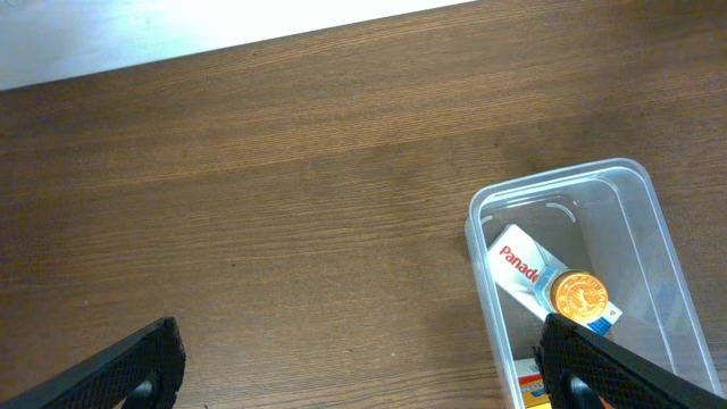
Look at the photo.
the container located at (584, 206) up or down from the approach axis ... down
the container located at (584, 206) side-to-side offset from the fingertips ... 22 cm right
